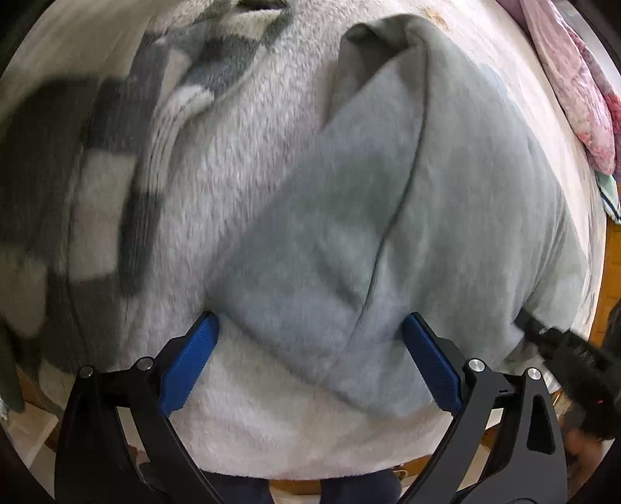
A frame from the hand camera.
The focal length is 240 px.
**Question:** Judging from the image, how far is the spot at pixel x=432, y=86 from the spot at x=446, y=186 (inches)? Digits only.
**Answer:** 1.9

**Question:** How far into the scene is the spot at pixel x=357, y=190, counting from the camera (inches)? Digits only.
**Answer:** 3.6

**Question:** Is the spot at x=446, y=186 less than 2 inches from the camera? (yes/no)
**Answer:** no

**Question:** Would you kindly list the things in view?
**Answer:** Grey cloth, checked fabric, cream fabric, pink fabric, gripper jaws

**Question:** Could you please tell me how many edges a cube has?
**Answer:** Twelve edges

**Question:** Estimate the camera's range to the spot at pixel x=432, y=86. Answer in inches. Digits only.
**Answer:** 3.2

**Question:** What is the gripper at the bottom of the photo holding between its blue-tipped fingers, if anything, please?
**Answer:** Nothing firmly gripped

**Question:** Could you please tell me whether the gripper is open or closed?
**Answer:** The gripper is open.

